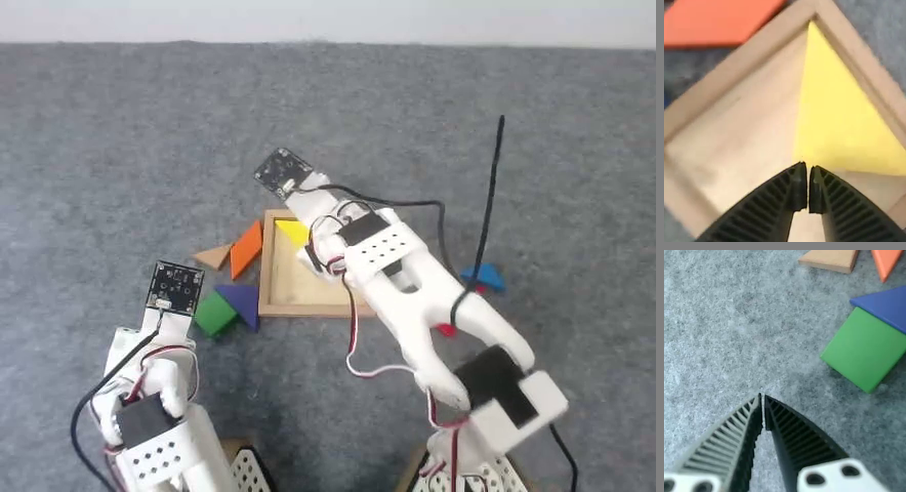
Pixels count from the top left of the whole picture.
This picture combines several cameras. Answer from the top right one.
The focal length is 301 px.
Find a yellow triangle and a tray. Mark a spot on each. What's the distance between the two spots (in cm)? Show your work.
Yellow triangle: at (841, 118), depth: about 15.4 cm
Tray: at (876, 84), depth: about 15.3 cm
Difference across the image: about 2.4 cm
Depth difference = 15.4 - 15.3 = 0.1 cm
Distance = sqrt(difference across the image^2 + depth difference^2) = sqrt(2.4^2 + 0.1^2) = 2.4 cm
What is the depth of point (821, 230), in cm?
15.8
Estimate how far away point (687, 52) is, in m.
0.15
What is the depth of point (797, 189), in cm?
11.3
